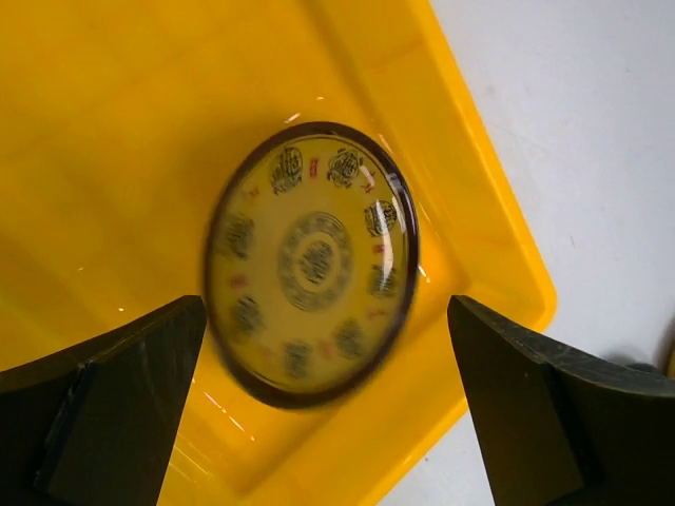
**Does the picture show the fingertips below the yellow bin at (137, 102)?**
Yes.

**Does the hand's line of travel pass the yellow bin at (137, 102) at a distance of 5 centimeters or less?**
No.

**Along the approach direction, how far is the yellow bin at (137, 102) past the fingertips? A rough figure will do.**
About 10 centimeters along the axis.

